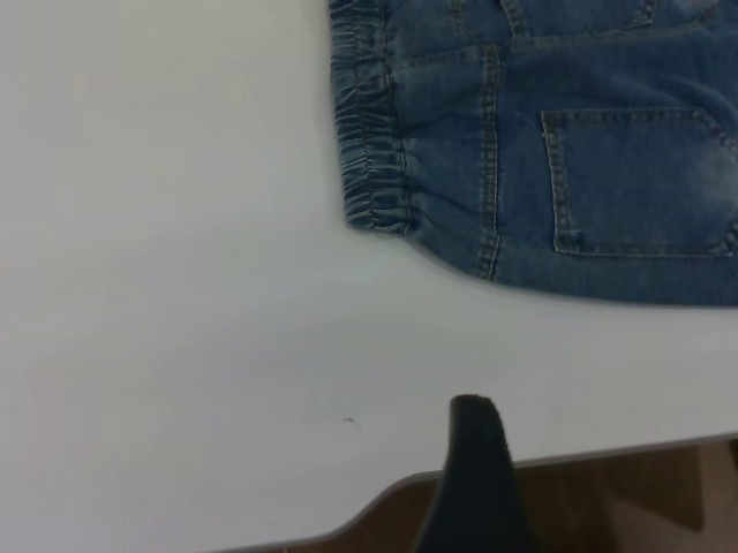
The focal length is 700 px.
> Which is the more faraway one, the spot at pixel (504, 23) or the spot at pixel (692, 201)?
A. the spot at pixel (692, 201)
B. the spot at pixel (504, 23)
B. the spot at pixel (504, 23)
> Which is the more faraway one, the spot at pixel (423, 209) or the spot at pixel (396, 434)?
A. the spot at pixel (396, 434)
B. the spot at pixel (423, 209)
B. the spot at pixel (423, 209)
> Which is the more faraway one, the spot at pixel (654, 181) or the spot at pixel (290, 43)?
A. the spot at pixel (290, 43)
B. the spot at pixel (654, 181)
A. the spot at pixel (290, 43)
> Estimate depth: the spot at pixel (469, 158).
A. 21 centimetres
B. 46 centimetres
B. 46 centimetres
> How far apart are the spot at pixel (504, 23) and the spot at pixel (469, 158) in real space, point to point?
A. 12 centimetres
B. 18 centimetres
A. 12 centimetres
> what is distance between the spot at pixel (290, 43) and the spot at pixel (654, 181)
A. 28 centimetres
B. 53 centimetres
A. 28 centimetres
